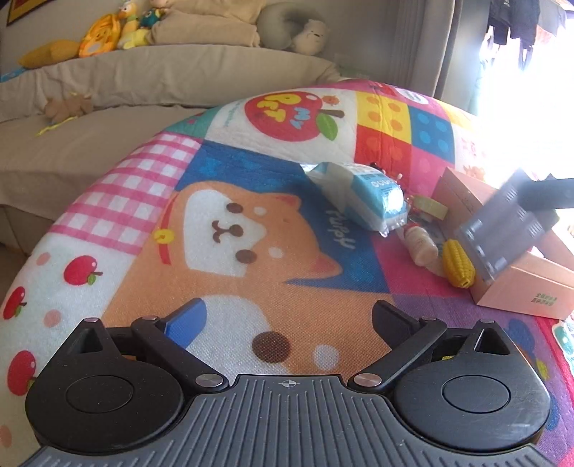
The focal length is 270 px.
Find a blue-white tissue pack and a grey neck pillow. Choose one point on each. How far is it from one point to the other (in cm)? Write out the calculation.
Blue-white tissue pack: pixel (362, 195), depth ≈ 25.3 cm
Grey neck pillow: pixel (283, 25), depth ≈ 85.7 cm
Offset across the image ≈ 83.8 cm
Depth offset = 85.7 − 25.3 = 60.4 cm
Total distance = √(offset across the image² + depth offset²) = √(83.8² + 60.4²) = 103.3 cm
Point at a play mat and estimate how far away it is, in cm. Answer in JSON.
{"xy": [118, 200], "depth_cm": 21.0}
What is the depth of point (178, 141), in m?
0.292
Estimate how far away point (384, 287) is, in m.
0.207
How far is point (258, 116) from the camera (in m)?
0.342
